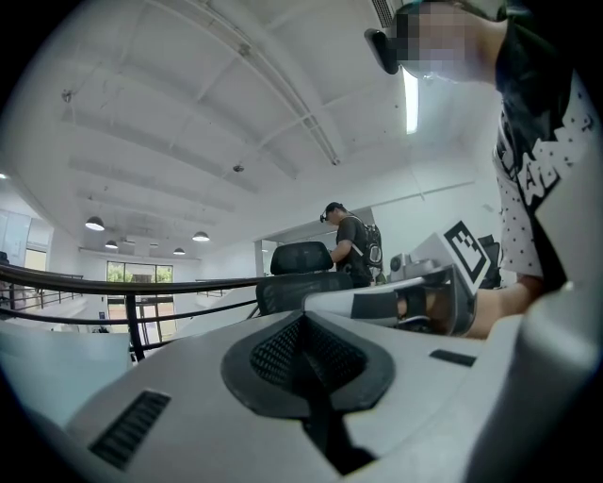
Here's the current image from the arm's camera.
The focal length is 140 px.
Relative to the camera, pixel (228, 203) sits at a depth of 182.0in.
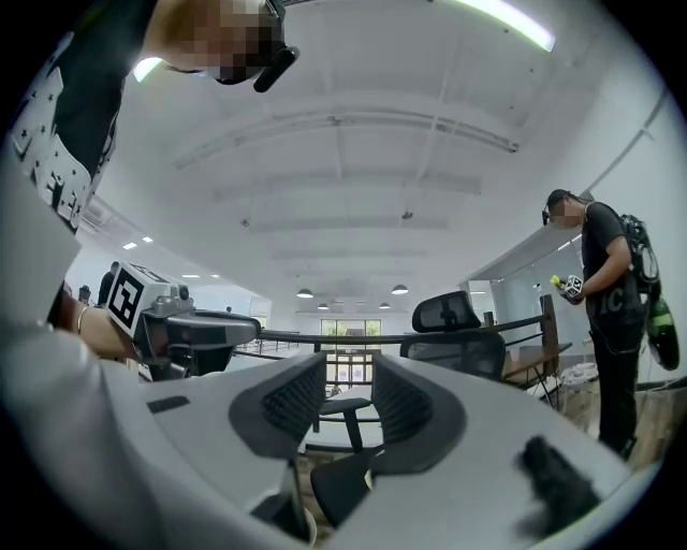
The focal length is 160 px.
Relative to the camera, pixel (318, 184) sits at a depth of 107.5in.
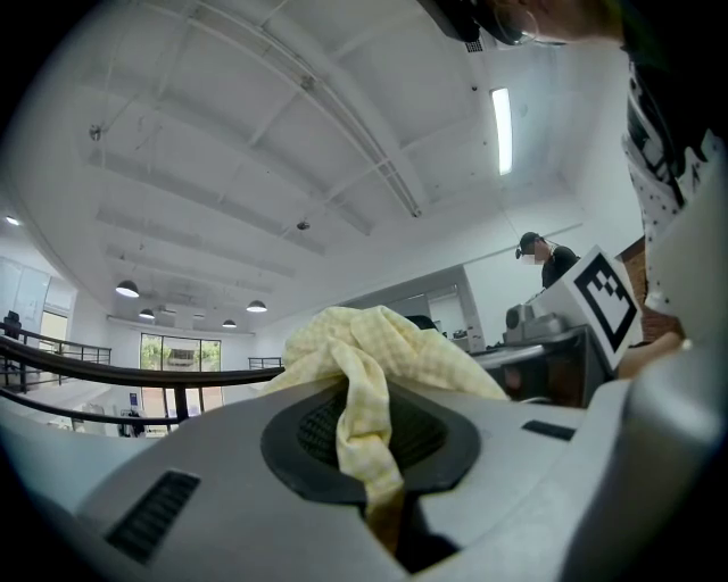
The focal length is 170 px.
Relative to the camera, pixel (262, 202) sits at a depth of 106.1in.
